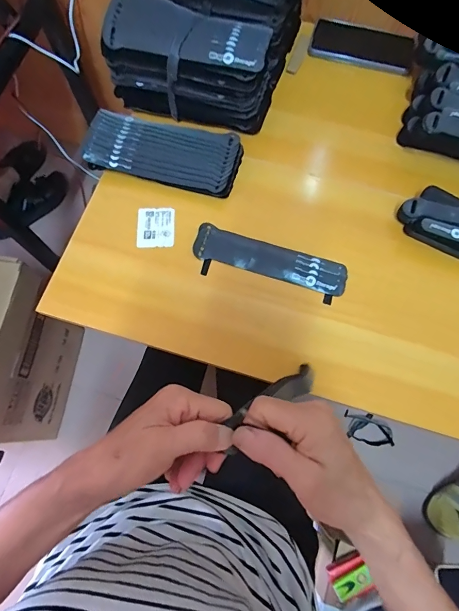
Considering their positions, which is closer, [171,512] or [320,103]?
[171,512]

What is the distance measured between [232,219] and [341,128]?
22.8 centimetres

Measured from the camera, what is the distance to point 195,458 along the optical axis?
0.848 ft

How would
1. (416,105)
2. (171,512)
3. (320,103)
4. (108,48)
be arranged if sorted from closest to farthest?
1. (171,512)
2. (108,48)
3. (416,105)
4. (320,103)

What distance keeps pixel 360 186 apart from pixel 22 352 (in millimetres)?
653

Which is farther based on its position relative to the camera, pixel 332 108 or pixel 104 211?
pixel 332 108

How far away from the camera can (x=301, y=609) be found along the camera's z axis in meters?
0.373

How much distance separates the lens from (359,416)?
0.894 meters

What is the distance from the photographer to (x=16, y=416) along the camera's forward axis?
69.2 cm

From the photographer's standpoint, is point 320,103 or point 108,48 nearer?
point 108,48

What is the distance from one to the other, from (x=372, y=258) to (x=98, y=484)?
0.424m

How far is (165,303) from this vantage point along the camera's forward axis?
0.454 m

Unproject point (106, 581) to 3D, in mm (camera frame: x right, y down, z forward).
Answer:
(-90, 203, 269)

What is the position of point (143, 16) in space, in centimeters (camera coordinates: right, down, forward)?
(-10.5, -35.5, 44.8)

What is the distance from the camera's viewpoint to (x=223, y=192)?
19.52 inches

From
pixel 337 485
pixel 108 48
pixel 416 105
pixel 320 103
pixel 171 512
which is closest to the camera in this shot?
pixel 337 485

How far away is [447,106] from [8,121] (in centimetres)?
106.4

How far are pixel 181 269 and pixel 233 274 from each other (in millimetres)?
68

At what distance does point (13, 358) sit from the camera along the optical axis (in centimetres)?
65.6

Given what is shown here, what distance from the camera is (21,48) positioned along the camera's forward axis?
591 millimetres

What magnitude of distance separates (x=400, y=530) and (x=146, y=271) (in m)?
0.370

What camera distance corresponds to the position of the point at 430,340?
453 mm

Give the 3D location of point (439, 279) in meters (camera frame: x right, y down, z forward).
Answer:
(0.277, -0.034, 0.482)
